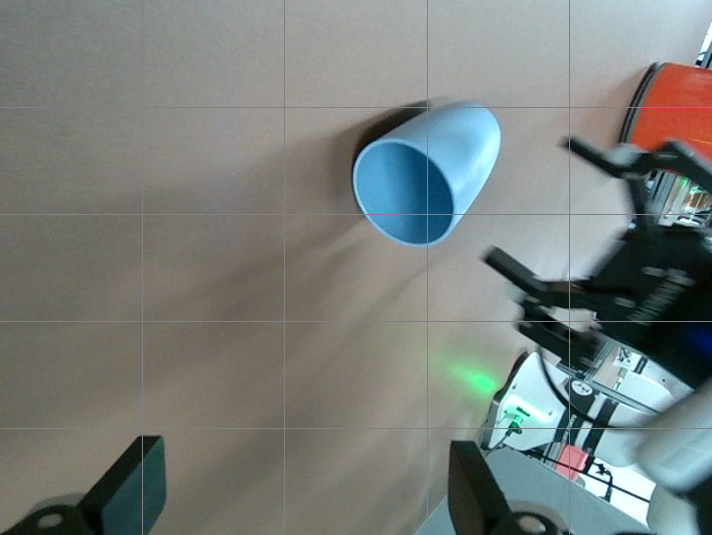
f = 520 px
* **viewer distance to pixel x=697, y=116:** 88 cm
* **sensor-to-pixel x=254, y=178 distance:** 29 cm
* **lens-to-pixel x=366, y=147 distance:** 36 cm
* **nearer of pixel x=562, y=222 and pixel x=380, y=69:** pixel x=380, y=69
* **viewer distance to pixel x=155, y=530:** 34 cm
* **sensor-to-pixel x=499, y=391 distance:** 98 cm
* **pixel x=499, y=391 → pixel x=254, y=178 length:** 81 cm
